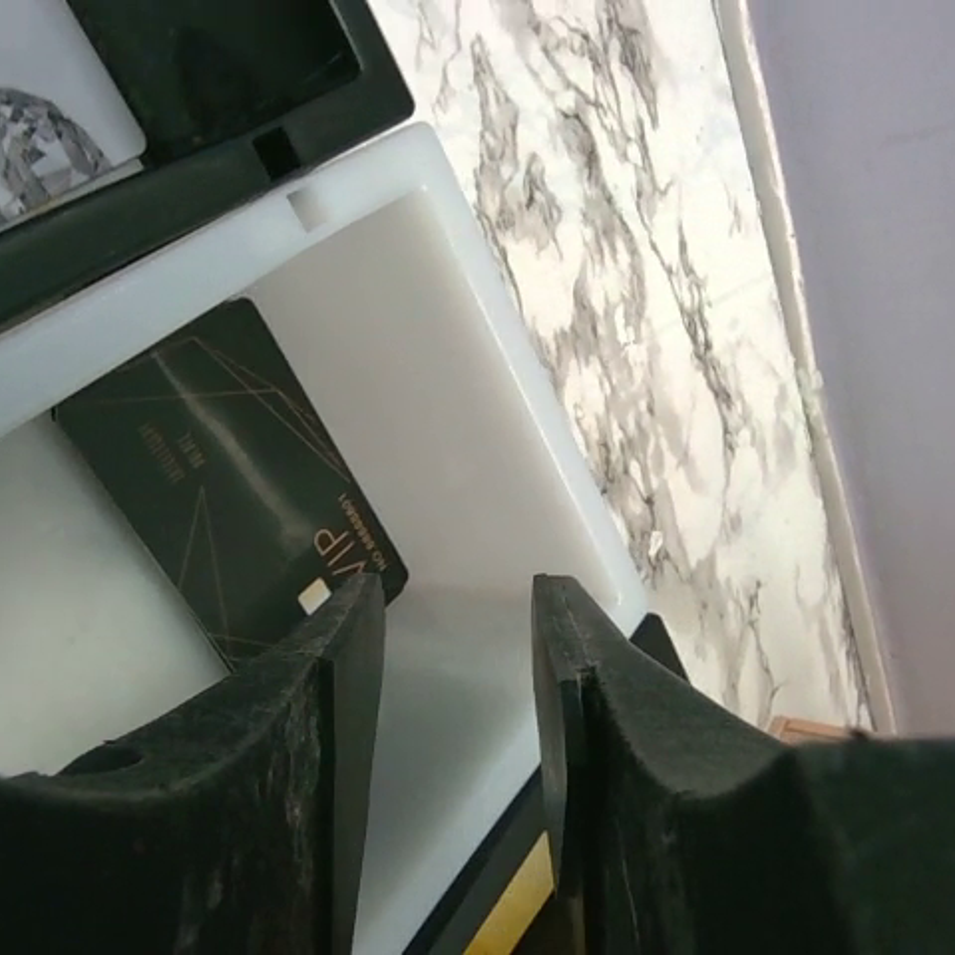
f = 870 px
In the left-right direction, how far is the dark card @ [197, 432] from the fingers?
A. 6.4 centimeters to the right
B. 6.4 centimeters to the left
B.
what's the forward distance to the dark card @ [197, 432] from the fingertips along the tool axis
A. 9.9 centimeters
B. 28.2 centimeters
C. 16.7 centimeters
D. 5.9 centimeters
D.
